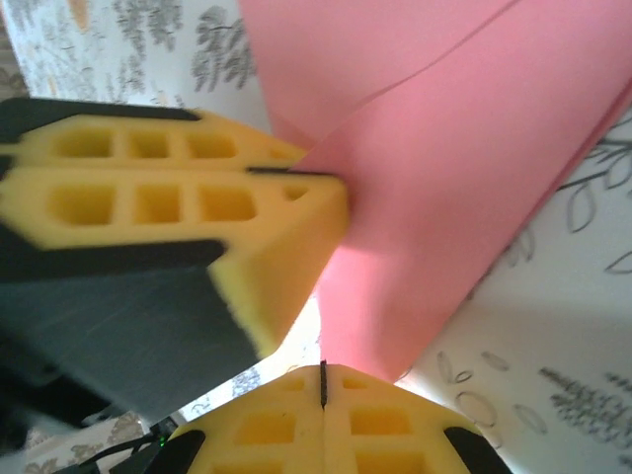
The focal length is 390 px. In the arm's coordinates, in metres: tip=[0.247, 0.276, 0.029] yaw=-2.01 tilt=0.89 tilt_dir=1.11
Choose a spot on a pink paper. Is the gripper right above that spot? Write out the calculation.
Pink paper: pixel (450, 158)
Spot straight below the gripper: (370, 353)
Offset right in the image: about 0.017 m
Offset up in the image: about 0.054 m
Image right, in the arm's axes = (cos(yaw), sin(yaw)) = (cos(-2.01), sin(-2.01)) = (-0.425, -0.905)
Image up, in the arm's axes = (-sin(yaw), cos(yaw)) = (0.905, -0.425)
Move = offset right * image right + offset up * image up = 0.017 * (-0.425, -0.905) + 0.054 * (0.905, -0.425) = (0.042, -0.038) m
Target = tip + move = (0.247, 0.276) + (0.042, -0.038) = (0.289, 0.238) m
Distance to move = sqrt(0.042^2 + (-0.038)^2) = 0.057 m
Lined up (within 0.02 m)? 0.057 >= 0.02, so no
